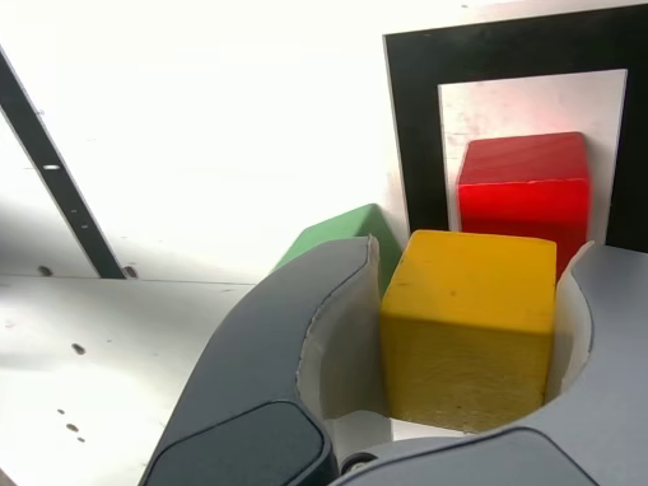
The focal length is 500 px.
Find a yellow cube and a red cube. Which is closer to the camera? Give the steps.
Yellow cube: pixel (467, 303), depth ≈ 11.4 cm
Red cube: pixel (525, 186), depth ≈ 15.0 cm
Depths: 11.4 < 15.0
Answer: yellow cube
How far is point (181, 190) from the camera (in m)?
0.23
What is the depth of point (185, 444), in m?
0.07
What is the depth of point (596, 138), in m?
0.17
